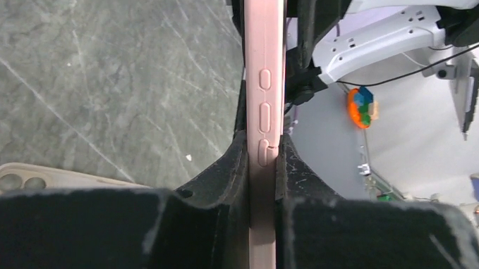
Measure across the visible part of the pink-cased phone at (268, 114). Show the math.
Physical span ≈ 1.2 cm
Edge pixels: (247, 114), (283, 115)
Span in the image = √((283 − 247)² + (115 − 114)²) = 36 px
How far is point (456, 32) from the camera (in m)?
0.42
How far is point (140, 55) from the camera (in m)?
0.42
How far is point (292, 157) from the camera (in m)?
0.11
